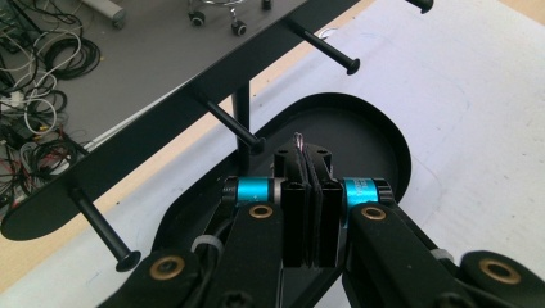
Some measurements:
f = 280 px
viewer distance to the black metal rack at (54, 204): 4.3 inches
